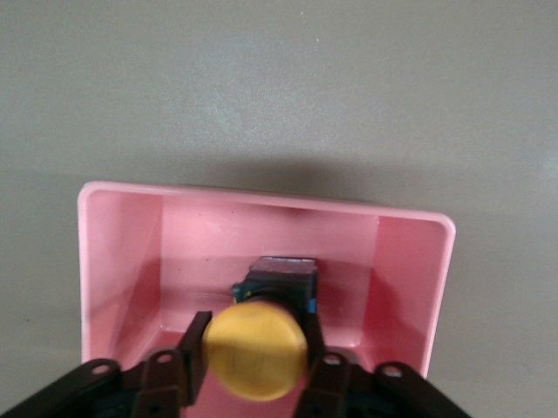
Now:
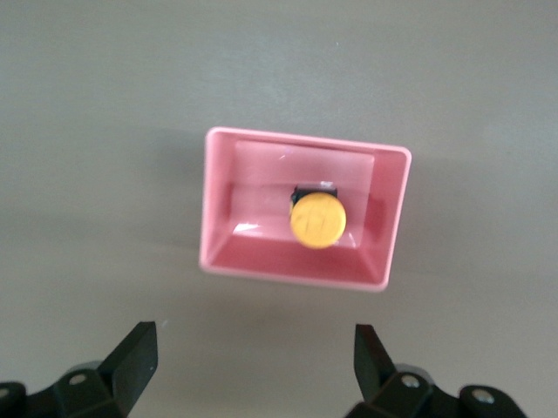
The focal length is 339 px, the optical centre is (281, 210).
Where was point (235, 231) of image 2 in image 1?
[168, 328]
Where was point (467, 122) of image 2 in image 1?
[519, 158]
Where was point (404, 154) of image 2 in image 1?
[441, 225]
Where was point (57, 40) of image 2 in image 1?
out of view
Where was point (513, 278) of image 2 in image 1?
out of view
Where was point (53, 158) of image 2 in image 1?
out of view
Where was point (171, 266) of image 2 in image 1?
hidden
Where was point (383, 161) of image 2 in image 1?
[396, 223]
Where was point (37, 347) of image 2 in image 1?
out of view
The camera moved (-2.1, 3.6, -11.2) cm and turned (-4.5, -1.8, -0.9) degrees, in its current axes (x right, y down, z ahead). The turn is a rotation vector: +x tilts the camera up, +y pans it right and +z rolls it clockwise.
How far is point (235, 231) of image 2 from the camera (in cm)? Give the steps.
Same point in image 1: (168, 328)
Lens distortion: small
With the camera's turn undone = (168, 328) rotated by (4.5, 1.8, 0.9) degrees = (181, 296)
Parallax in y = 296 - 231 = 65 px
Pixels from centre = 296 - 210 = 86 px
Depth = (focal length · move down - pixels from centre · move ahead) / parallax = (339 · 3.6 - 86 · (-11.2)) / 65 = (1220.4 - (-963.2)) / 65 = 2183.6 / 65 = 33.6 cm
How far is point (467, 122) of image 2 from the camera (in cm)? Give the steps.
Same point in image 1: (519, 158)
Lens distortion: small
With the camera's turn undone = (519, 158) rotated by (4.5, 1.8, 0.9) degrees = (540, 133)
Parallax in x = 540 - 467 = 73 px
Pixels from centre = 540 - 281 = 259 px
Depth = (focal length · move right - pixels from centre · move ahead) / parallax = (339 · (-2.1) - 259 · (-11.2)) / 73 = (-711.9 - (-2900.8)) / 73 = 2188.9 / 73 = 30.0 cm
